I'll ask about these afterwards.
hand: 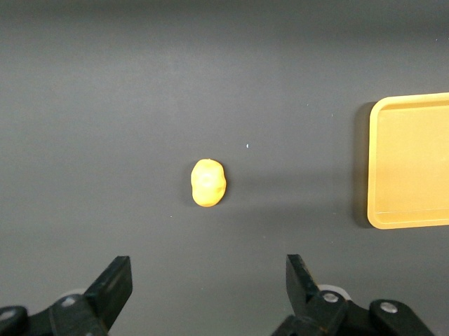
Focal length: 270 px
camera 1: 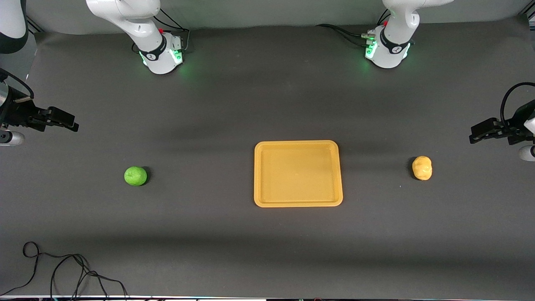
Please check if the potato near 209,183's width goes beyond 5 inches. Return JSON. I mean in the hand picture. {"estimate": false}
